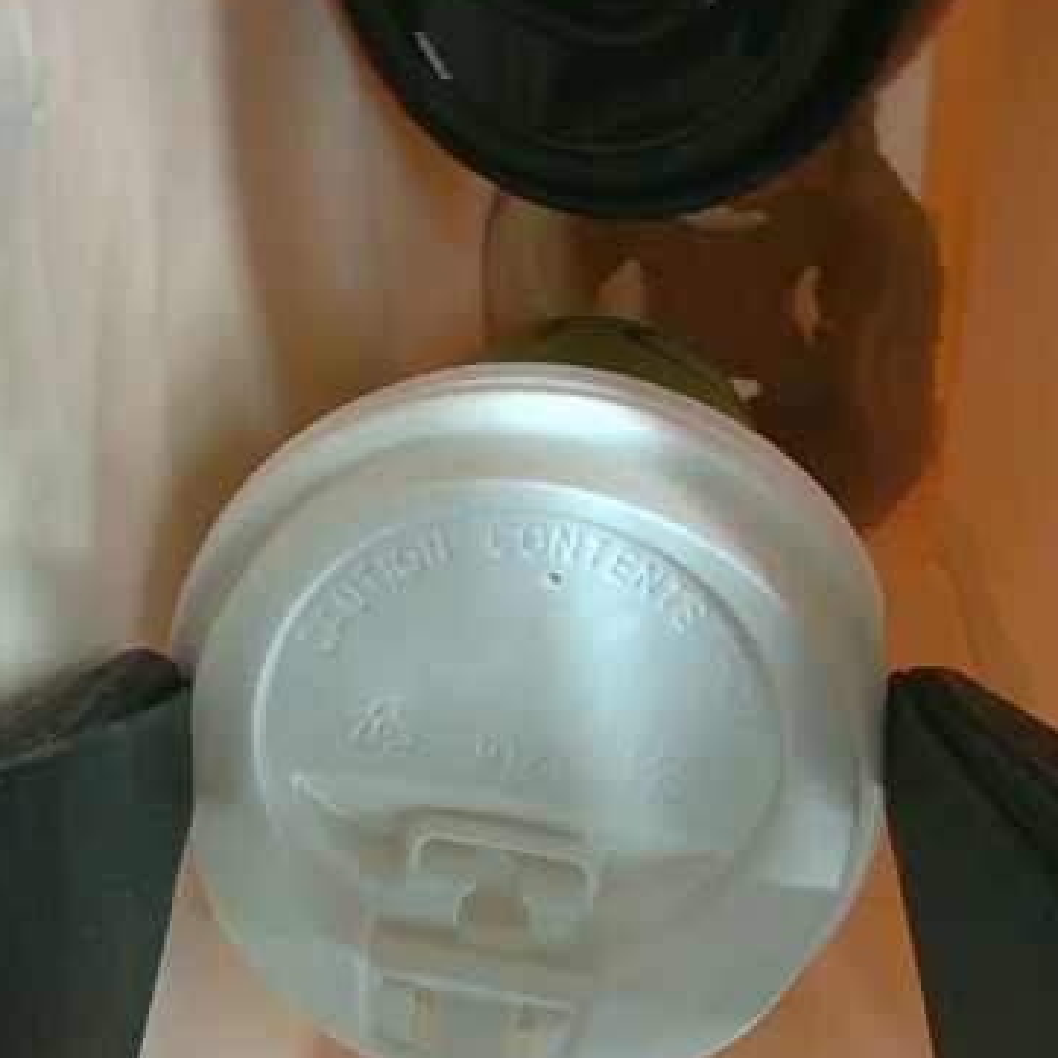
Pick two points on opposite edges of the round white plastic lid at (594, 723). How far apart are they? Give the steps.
Actual size ≈ 7.5 cm
Edge pixels: (197, 757), (882, 700)
Apparent size = √((882 - 197)² + (757 - 700)²) = 687 px
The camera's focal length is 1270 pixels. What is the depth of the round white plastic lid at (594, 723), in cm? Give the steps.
Depth = focal length × actual size / apparent size = 1270 × 7.5 / 687 = 13.9 cm
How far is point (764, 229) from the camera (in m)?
0.206
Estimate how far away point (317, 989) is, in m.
0.148
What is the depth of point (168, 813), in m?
0.134
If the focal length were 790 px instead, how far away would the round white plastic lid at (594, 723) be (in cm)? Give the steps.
Depth = focal length × actual size / apparent size = 790 × 7.5 / 687 = 8.6 cm
